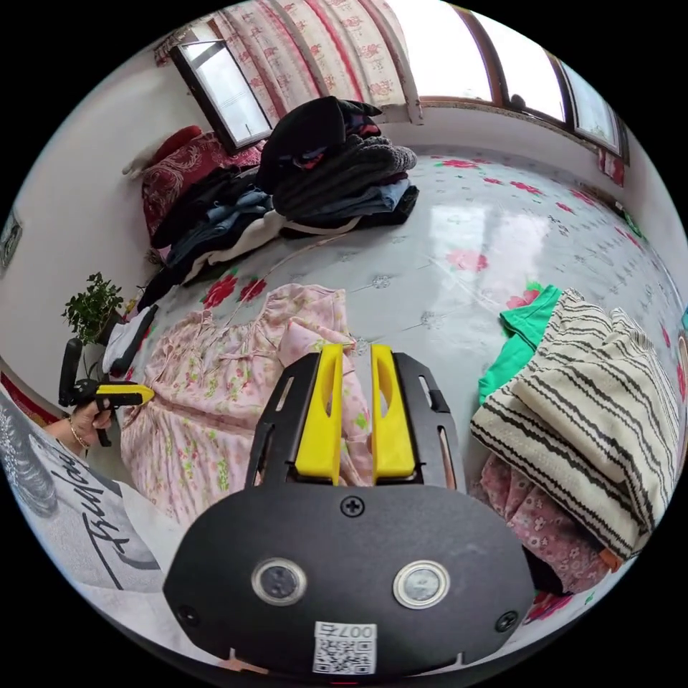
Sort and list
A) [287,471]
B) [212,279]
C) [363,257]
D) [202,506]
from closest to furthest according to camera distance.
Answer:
[287,471] < [202,506] < [363,257] < [212,279]

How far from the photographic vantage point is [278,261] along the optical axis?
48.1cm

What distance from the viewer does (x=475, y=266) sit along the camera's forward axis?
0.299 m

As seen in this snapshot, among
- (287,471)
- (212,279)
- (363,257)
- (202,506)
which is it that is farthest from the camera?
(212,279)

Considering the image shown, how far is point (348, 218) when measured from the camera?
440mm

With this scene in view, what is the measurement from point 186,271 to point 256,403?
0.660m

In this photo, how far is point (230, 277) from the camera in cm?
53.0

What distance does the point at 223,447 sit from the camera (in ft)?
0.795

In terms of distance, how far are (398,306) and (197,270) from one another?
707mm

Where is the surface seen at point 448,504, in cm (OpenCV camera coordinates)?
(2.9, 4.2, 4.2)

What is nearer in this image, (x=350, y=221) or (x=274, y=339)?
(x=274, y=339)

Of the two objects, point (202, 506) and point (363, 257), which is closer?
point (202, 506)

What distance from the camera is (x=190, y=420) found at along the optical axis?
11.26 inches

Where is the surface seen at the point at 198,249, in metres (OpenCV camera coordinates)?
(-0.484, -0.336, 0.514)

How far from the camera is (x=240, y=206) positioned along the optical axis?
488 mm

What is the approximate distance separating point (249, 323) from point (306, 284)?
139 mm

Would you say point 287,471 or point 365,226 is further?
point 365,226

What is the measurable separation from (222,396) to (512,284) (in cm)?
52.0

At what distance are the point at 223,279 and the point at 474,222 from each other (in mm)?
718

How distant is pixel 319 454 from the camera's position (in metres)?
0.064

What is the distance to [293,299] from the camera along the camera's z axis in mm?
354

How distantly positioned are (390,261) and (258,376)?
12.31 inches

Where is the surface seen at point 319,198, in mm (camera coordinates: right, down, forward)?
(-62, -378, 416)
